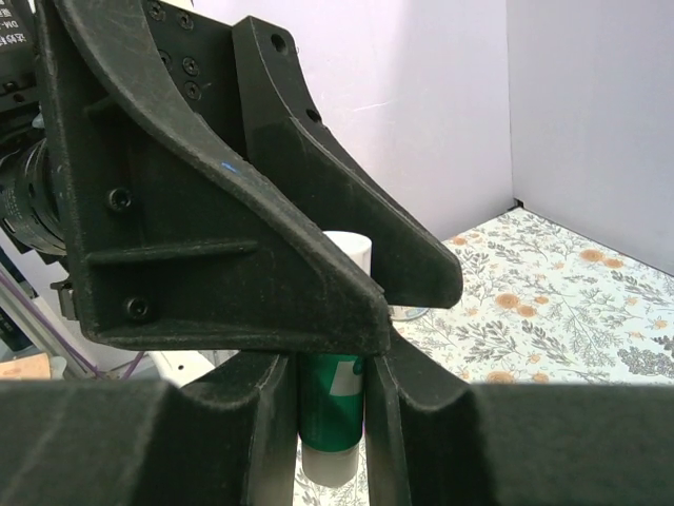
Which object, the surface at 250,400 or the surface at 338,103, has more distance to the camera? surface at 338,103
What's the distance from my viewpoint to the surface at 531,244 in centimetres? No need to be exact. 85
Give the 3D distance separating the surface at 483,100 and the surface at 250,400. (Unit: centimetres) No need to be exact. 95
What's the camera depth reading for the surface at 483,100 in centimetres? No need to be exact. 89
